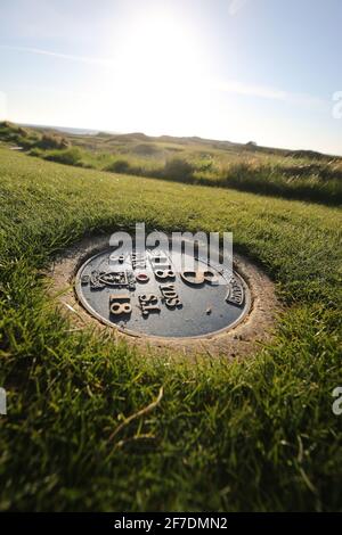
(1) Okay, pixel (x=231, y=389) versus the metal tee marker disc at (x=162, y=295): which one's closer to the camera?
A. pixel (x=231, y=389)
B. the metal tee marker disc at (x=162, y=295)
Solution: A. pixel (x=231, y=389)
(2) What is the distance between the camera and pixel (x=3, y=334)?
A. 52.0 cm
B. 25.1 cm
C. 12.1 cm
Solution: A. 52.0 cm
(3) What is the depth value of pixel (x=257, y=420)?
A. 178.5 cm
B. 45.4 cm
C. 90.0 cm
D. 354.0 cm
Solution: B. 45.4 cm
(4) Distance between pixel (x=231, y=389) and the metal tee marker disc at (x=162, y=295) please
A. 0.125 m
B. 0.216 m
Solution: B. 0.216 m
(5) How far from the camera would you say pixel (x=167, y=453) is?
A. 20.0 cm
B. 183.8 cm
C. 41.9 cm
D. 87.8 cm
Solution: C. 41.9 cm
